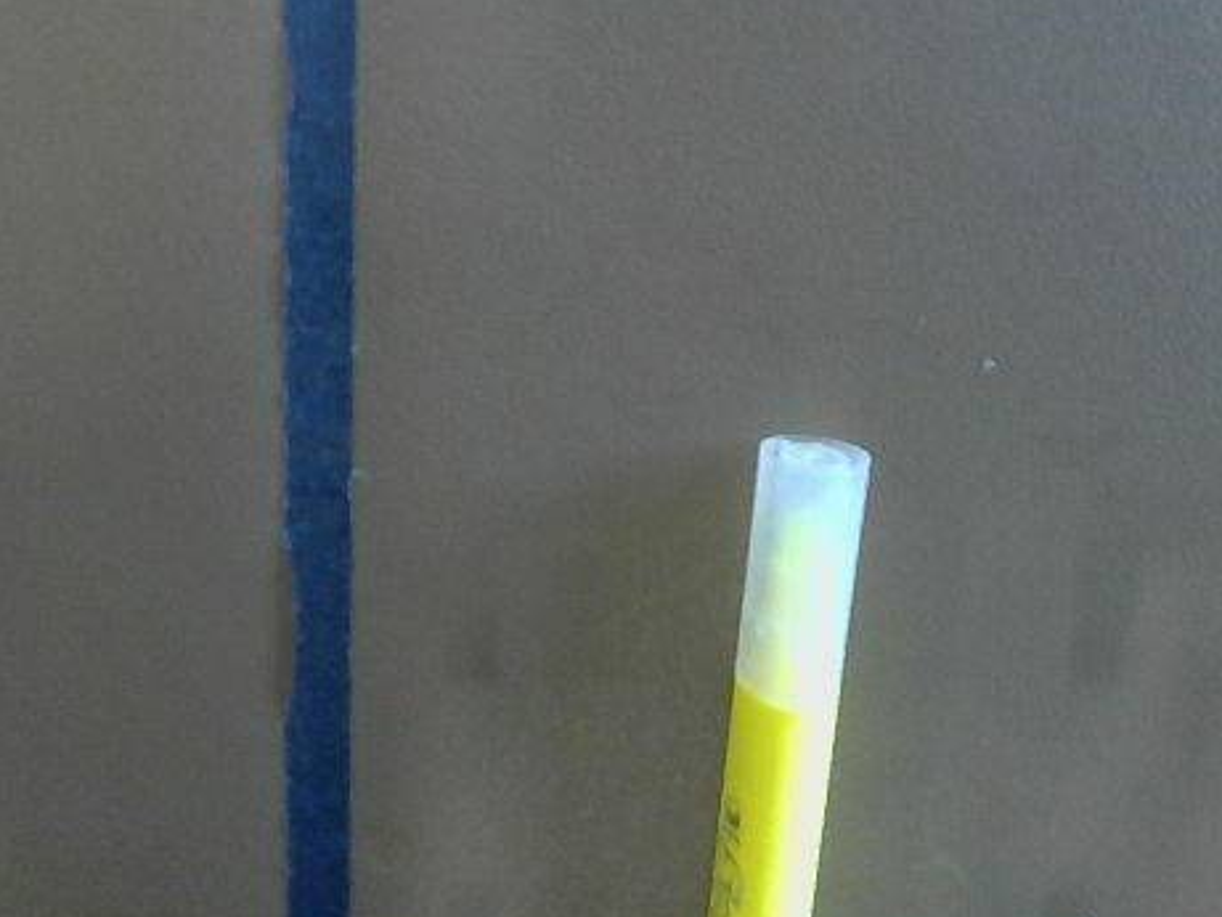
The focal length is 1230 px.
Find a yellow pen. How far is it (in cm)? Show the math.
Pixel: (812, 478)
Edges: (735, 689), (835, 700)
Size in pixels = sqrt((835 - 735)**2 + (700 - 689)**2) = 101 px
Physical size ~ 1.5 cm
Depth = focal length * physical size / size in pixels = 1230 * 1.5 / 101 = 18.3 cm
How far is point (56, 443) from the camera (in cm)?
17.9
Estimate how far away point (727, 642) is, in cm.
18.6
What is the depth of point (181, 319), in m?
0.18
